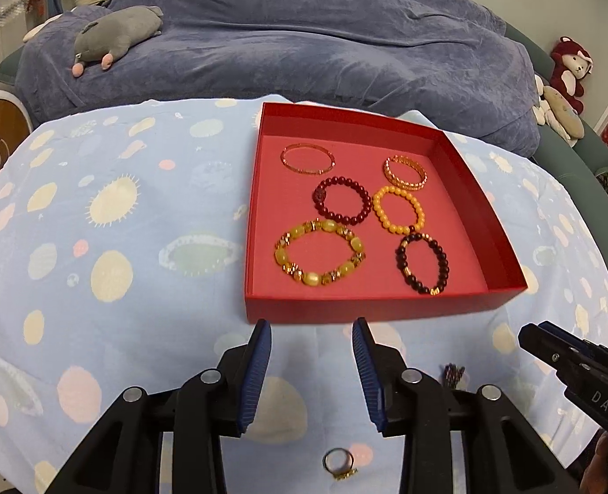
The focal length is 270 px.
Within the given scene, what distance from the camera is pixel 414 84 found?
749 millimetres

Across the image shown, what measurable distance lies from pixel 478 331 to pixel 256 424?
8.17 inches

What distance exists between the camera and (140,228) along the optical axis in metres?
0.219

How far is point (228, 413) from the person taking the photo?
0.211 feet

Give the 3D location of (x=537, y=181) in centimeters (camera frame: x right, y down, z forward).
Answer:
(51.7, -15.1, 42.4)

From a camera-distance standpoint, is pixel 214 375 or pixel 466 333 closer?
pixel 214 375

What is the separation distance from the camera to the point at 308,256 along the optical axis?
0.227 metres

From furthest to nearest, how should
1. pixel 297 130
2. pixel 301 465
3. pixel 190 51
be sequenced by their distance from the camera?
pixel 190 51 → pixel 297 130 → pixel 301 465

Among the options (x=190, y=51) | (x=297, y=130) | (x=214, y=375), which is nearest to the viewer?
(x=214, y=375)

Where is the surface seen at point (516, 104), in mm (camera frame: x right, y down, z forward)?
(959, -659, 826)

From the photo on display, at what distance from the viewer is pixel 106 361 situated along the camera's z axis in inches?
5.90

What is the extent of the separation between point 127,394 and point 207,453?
0.036 meters

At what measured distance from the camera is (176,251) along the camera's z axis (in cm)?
21.2

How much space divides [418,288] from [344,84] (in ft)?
2.438

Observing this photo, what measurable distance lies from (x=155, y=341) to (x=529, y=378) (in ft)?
1.133

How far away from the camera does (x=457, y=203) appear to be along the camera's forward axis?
0.958 ft

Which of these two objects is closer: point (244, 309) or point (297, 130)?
point (244, 309)

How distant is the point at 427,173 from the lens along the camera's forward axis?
1.073 ft

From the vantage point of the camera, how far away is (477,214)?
0.845 feet

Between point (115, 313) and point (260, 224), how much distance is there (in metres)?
0.148

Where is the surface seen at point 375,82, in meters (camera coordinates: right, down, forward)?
(0.225, -0.525, 0.732)

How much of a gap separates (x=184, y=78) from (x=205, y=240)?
2.396ft

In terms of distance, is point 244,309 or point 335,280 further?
point 335,280
